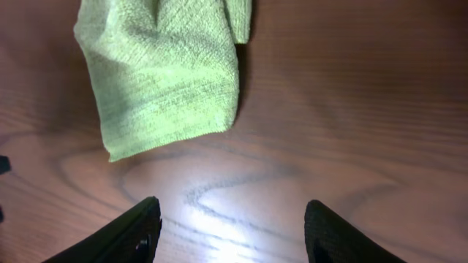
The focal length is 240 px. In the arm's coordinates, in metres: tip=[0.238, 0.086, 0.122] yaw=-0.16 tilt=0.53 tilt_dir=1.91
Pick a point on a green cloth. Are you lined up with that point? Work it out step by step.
Green cloth: at (156, 44)
Spot straight below the gripper: (270, 173)
Gap right in the picture: about -0.091 m
Gap up in the picture: about 0.112 m
Picture right, in the arm's axes = (cos(yaw), sin(yaw)) = (cos(-0.16), sin(-0.16)) = (0.987, -0.159)
Picture up, in the arm's axes = (-sin(yaw), cos(yaw)) = (0.159, 0.987)
Move = gap right * picture right + gap up * picture up = -0.091 * (0.987, -0.159) + 0.112 * (0.159, 0.987) = (-0.072, 0.125) m
Target = tip + move = (0.238, 0.086) + (-0.072, 0.125) = (0.166, 0.211) m
Distance to move = sqrt((-0.072)^2 + 0.125^2) = 0.144 m
Lined up (within 0.02 m)? 0.144 >= 0.02, so no
